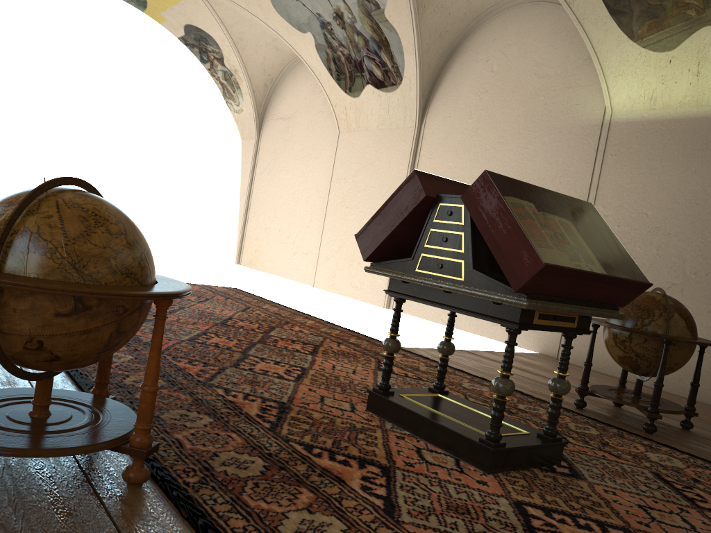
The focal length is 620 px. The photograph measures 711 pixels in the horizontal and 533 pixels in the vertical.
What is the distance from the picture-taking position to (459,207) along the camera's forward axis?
428 centimetres

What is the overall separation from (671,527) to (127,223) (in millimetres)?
3491

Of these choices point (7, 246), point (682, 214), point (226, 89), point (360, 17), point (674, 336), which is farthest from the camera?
point (226, 89)

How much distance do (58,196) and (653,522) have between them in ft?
12.2

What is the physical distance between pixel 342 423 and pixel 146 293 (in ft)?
7.35

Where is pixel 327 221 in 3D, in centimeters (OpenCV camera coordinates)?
(-75, -152, 1638)

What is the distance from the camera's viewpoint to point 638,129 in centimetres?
971

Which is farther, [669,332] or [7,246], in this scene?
[669,332]

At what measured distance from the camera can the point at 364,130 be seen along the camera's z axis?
15467mm

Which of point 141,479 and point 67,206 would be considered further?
point 141,479

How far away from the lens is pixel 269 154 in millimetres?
19557

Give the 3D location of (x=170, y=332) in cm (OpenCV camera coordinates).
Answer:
(-206, 60, 686)

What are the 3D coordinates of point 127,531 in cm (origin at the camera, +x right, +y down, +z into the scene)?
(-96, 106, 259)

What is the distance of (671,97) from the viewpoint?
9.30 metres

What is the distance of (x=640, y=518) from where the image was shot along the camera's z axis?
3.68 m

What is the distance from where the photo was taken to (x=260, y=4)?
15348 millimetres

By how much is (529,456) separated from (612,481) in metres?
0.63

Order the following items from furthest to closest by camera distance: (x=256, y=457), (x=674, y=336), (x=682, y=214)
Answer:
1. (x=682, y=214)
2. (x=674, y=336)
3. (x=256, y=457)

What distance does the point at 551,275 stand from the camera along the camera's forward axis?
3686mm

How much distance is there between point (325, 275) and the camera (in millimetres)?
16184

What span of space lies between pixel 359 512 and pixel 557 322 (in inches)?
76.3

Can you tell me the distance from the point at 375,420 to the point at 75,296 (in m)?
2.74
